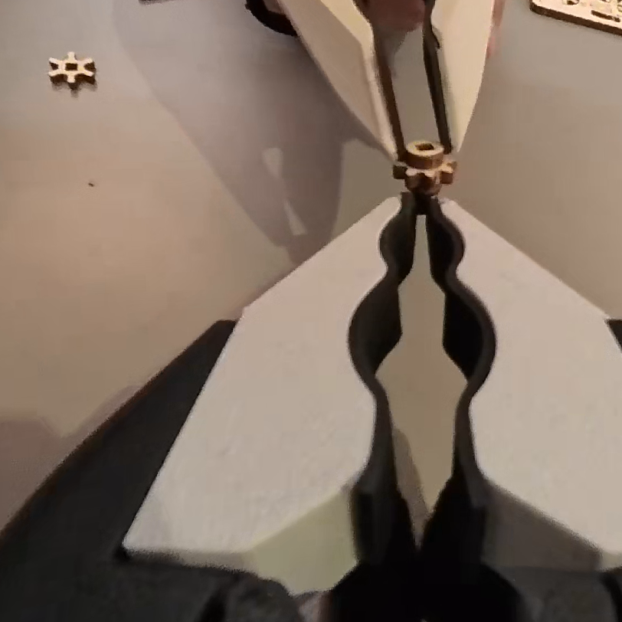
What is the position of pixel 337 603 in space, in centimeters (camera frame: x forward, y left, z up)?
(16.3, -0.9, -7.3)

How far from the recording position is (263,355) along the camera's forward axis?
0.305 ft

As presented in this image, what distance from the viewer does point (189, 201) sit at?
0.217 meters

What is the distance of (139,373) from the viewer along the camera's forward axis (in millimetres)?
189

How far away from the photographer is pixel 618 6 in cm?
28.6

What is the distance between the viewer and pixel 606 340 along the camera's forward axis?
0.085m

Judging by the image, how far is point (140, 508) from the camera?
0.075 metres

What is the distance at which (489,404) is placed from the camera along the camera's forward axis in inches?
3.10

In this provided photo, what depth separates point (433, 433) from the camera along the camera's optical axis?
0.184 m

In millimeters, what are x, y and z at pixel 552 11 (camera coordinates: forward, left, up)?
(280, -121, 149)

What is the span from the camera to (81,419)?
182 mm
